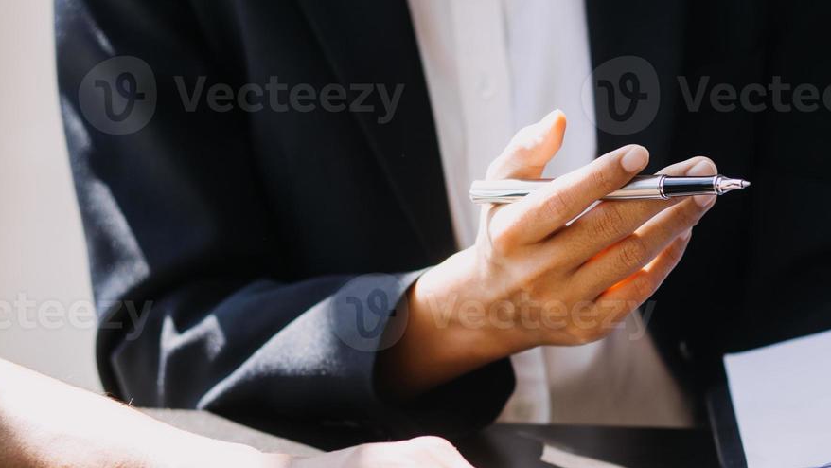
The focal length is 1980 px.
Operator: Sanity check: how long is the silver pen at (x=623, y=194) really? Round it.
Robot: I'd guess 14 centimetres.
